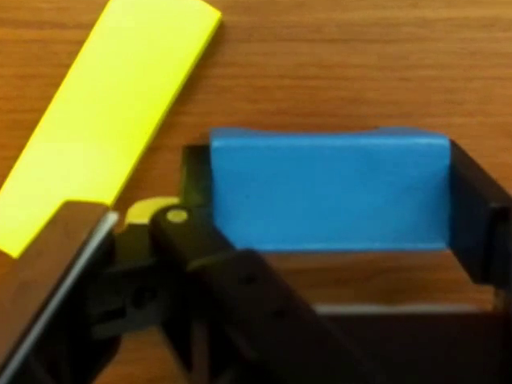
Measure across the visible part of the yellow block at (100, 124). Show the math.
Real span ≈ 3.0 cm
Edges: (54, 97), (144, 150)
Span in the image = √((144 − 54)² + (150 − 97)²) = 104 px
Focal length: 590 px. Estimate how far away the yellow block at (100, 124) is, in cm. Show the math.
Distance from the camera = focal length × real span ÷ span in the image = 590 × 3.0 ÷ 104 = 17.0 cm
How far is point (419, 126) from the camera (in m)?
0.183
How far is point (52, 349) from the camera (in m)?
0.089
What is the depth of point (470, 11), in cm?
18.0
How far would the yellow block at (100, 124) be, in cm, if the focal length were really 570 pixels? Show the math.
Distance from the camera = focal length × real span ÷ span in the image = 570 × 3.0 ÷ 104 = 16.4 cm
